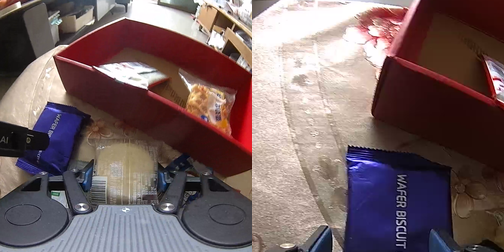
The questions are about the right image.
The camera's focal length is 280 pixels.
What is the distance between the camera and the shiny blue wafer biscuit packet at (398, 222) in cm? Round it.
17

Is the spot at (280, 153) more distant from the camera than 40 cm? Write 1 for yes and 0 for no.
0

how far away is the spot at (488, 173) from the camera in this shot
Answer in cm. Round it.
22

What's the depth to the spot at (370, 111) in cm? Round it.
22

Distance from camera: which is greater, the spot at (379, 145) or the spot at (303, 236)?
spot at (379, 145)

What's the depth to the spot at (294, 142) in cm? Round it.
20

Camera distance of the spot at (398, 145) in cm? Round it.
21

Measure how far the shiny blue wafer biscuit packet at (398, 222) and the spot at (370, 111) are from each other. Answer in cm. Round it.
9

